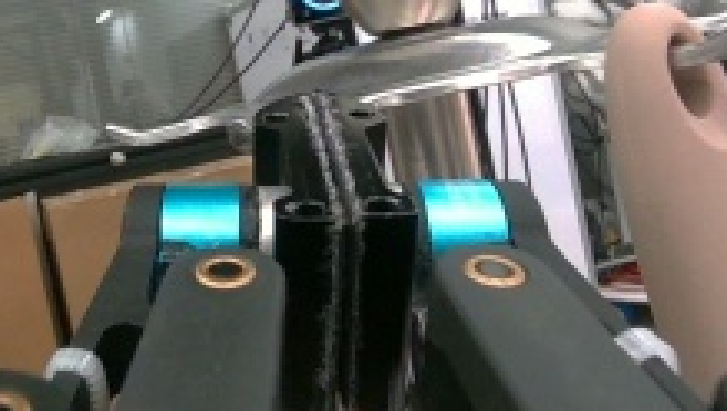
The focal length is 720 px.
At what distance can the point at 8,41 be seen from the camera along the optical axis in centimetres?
239.9

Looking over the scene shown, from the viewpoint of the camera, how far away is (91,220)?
5.738 ft

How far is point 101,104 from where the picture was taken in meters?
2.589

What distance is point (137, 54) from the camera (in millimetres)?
2639

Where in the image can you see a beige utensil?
(702,217)

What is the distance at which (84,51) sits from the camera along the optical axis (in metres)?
2.540

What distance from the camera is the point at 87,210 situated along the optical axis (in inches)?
68.81

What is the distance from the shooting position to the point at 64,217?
172.0 centimetres
